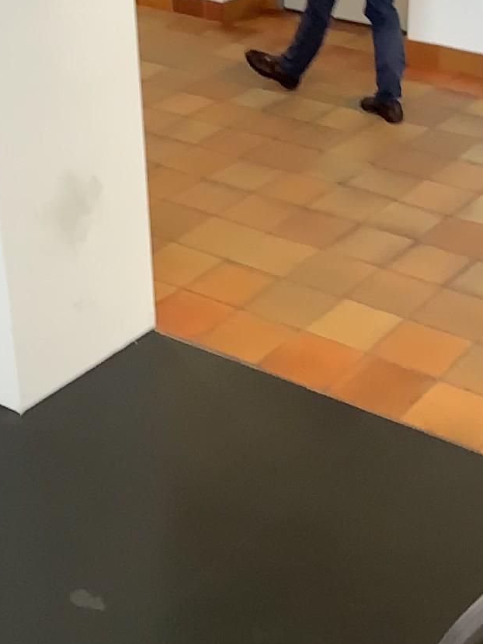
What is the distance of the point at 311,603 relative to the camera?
295 cm

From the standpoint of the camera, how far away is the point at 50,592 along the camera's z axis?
2.99 metres

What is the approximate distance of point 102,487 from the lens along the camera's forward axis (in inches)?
131

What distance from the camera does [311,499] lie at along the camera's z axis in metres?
3.26

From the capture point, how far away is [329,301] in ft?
13.5

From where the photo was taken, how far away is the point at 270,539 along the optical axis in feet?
10.3

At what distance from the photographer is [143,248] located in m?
3.91

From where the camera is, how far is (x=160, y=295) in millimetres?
4199

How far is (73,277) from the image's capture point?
362 cm
